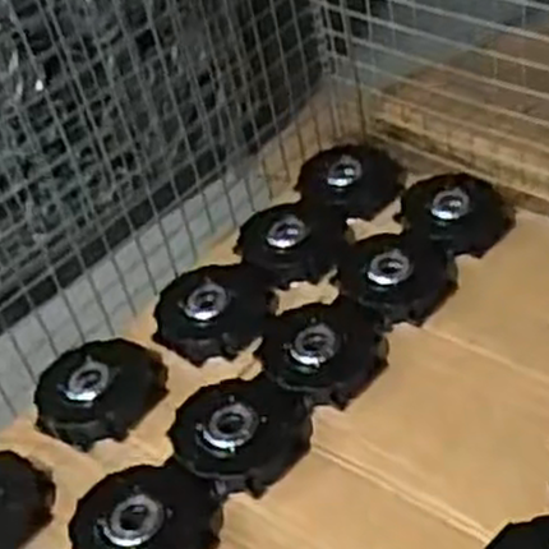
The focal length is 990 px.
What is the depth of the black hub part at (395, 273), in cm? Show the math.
Edges: (334, 277), (457, 277)
Physical size ≈ 19.7 cm
Apparent size = 457 - 334 = 123 px
Distance = focal length * physical size / apparent size = 990 * 19.7 / 123 = 158.6 cm
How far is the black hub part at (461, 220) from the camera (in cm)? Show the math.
Edges: (411, 184), (503, 237)
Physical size ≈ 18.2 cm
Apparent size = sqrt((503 - 411)^2 + (237 - 184)^2) = 106 px
Distance = focal length * physical size / apparent size = 990 * 18.2 / 106 = 170.0 cm
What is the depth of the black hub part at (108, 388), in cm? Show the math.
Edges: (34, 391), (168, 391)
Physical size ≈ 20.2 cm
Apparent size = 168 - 34 = 134 px
Distance = focal length * physical size / apparent size = 990 * 20.2 / 134 = 149.2 cm
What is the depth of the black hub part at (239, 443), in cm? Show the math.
Edges: (167, 433), (312, 433)
Physical size ≈ 20.6 cm
Apparent size = 312 - 167 = 145 px
Distance = focal length * physical size / apparent size = 990 * 20.6 / 145 = 140.6 cm
